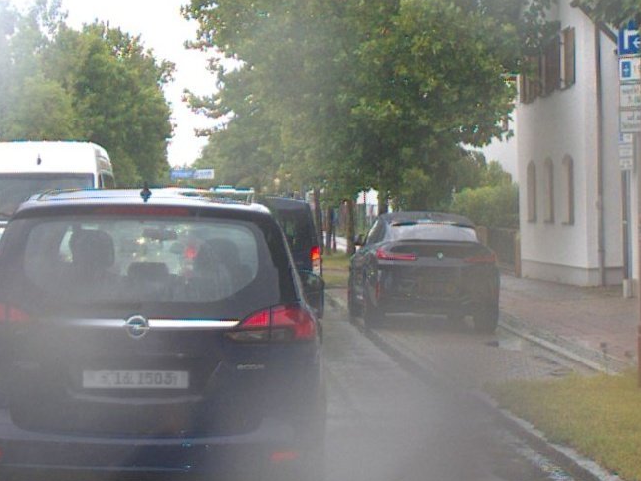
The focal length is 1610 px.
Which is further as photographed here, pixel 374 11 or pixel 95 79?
pixel 95 79

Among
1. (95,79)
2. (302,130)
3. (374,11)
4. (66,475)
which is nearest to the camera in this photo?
(66,475)

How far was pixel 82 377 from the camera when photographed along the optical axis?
23.0 ft

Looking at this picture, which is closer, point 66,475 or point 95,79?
point 66,475

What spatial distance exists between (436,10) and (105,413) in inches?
1052

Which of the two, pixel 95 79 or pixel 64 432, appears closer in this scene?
pixel 64 432

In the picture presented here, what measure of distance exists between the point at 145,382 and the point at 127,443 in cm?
27

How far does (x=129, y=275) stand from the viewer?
7.11 meters

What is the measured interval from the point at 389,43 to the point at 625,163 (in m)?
6.38

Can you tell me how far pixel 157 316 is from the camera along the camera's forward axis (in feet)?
23.5

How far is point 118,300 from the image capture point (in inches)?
283

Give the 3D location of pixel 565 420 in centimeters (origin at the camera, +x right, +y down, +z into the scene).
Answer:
(173, 121, 1145)

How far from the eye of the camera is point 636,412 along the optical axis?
40.1 ft

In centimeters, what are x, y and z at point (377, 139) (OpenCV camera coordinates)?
(130, -219, 3702)

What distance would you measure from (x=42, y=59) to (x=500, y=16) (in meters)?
27.5

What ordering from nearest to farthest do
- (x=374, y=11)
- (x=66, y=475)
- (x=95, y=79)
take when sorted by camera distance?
(x=66, y=475) < (x=374, y=11) < (x=95, y=79)

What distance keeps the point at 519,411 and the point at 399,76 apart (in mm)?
23301

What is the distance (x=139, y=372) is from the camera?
7.16m

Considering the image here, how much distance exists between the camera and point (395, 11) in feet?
119

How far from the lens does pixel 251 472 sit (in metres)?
7.14

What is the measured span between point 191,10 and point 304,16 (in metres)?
2.72

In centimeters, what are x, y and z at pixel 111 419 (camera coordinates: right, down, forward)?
(-92, 76, 710)

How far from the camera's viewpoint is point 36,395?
23.5ft
